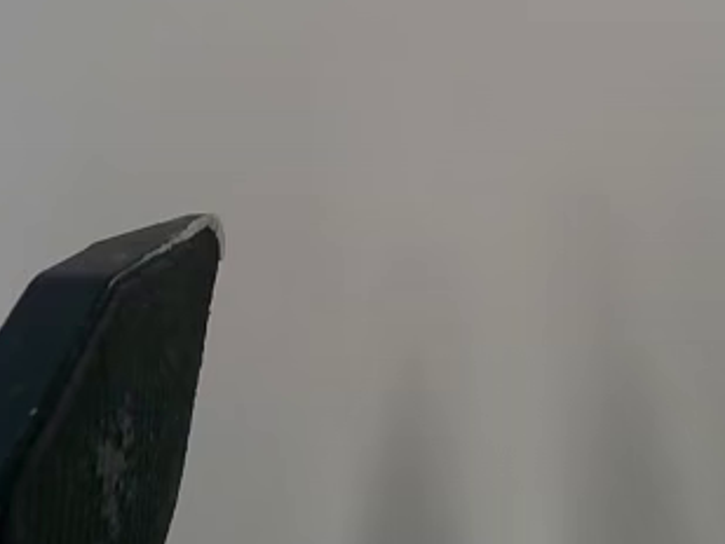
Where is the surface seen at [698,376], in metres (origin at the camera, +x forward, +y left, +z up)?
(0.146, -0.054, -0.017)

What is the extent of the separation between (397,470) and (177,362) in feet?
0.23

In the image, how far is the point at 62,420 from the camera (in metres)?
0.07

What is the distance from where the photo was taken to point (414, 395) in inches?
6.18

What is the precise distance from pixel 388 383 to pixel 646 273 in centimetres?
4.8

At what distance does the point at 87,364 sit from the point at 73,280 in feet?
0.03

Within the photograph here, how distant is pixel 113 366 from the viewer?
0.07 metres

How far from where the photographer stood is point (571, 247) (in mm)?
165

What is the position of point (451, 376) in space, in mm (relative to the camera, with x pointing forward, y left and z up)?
(157, -15, -17)

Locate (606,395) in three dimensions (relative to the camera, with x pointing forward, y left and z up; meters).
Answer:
(0.149, -0.039, -0.020)

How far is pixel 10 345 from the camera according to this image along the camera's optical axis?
7.1 cm

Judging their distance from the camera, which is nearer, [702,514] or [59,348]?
[59,348]

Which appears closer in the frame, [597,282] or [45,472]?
[45,472]

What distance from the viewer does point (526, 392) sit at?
153 mm

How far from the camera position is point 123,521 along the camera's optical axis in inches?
3.01

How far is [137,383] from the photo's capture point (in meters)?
0.08

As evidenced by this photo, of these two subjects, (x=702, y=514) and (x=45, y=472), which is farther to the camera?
(x=702, y=514)

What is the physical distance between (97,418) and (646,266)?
11.2 centimetres

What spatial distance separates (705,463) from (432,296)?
0.05 m

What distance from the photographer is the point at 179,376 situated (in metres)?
0.09
